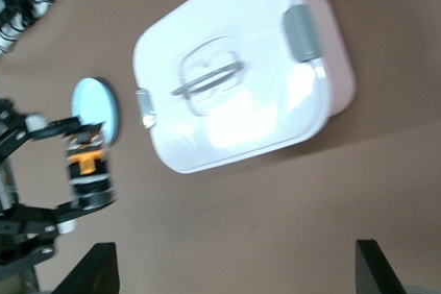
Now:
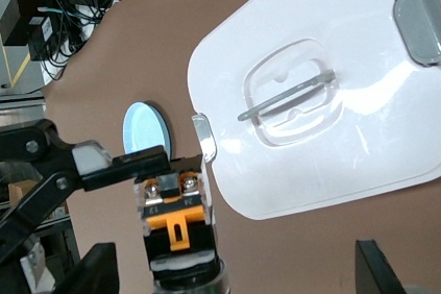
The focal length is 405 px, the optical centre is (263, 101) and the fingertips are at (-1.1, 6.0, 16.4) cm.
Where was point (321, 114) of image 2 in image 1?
[233, 92]
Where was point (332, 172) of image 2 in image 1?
[236, 136]
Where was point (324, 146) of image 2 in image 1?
[233, 117]
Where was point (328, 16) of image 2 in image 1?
[240, 21]
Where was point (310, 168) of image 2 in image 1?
[222, 133]
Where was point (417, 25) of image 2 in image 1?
[295, 34]
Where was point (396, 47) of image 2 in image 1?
[283, 48]
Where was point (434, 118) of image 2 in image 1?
[303, 98]
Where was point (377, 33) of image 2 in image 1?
[271, 37]
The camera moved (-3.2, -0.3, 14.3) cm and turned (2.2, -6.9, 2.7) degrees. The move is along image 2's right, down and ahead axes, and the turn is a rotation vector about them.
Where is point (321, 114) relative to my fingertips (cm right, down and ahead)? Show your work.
In image 1: (233, 92)
Lens distortion: small
Without the rotation = (233, 92) rotated by (-2.2, 6.9, -2.7) degrees = (282, 108)
Shift in x = 282 − 321 = -39 px
Pixels from centre = 282 − 263 = 19 px
Depth = (focal length × move right − pixels from centre × move ahead) ÷ shift = (405 × (-3.2) − 19 × 14.3) ÷ (-39) = (-1296 − 271.7) ÷ (-39) = -1567.7 ÷ (-39) = 40.2 cm
Right of the camera = (x − centre x) × depth ÷ focal length = (321 − 263) × 40.2 ÷ 405 = 5.8 cm
Down from the camera = (y − centre y) × depth ÷ focal length = (114 − 101) × 40.2 ÷ 405 = 1.3 cm
From the fingertips = (right, down, depth) − fingertips = (5.8, 1.3, 40.2) − (-1.1, 6.0, 16.4) = (6.9, -4.7, 23.8) cm
Between the fingers? no
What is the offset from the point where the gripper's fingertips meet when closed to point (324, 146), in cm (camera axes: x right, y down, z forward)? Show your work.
In image 1: (233, 117)
Lens distortion: small
Without the rotation = (233, 117) rotated by (-2.2, 6.9, -2.7) degrees = (283, 133)
Shift in x = 283 − 324 = -41 px
Pixels from centre = 283 − 263 = 20 px
Depth = (focal length × move right − pixels from centre × move ahead) ÷ shift = (405 × (-3.2) − 20 × 14.3) ÷ (-41) = (-1296 − 286) ÷ (-41) = -1582 ÷ (-41) = 38.6 cm
Right of the camera = (x − centre x) × depth ÷ focal length = (324 − 263) × 38.6 ÷ 405 = 5.8 cm
Down from the camera = (y − centre y) × depth ÷ focal length = (146 − 101) × 38.6 ÷ 405 = 4.3 cm
From the fingertips = (right, down, depth) − fingertips = (5.8, 4.3, 38.6) − (-1.1, 6.0, 16.4) = (6.9, -1.7, 22.2) cm
Between the fingers? no
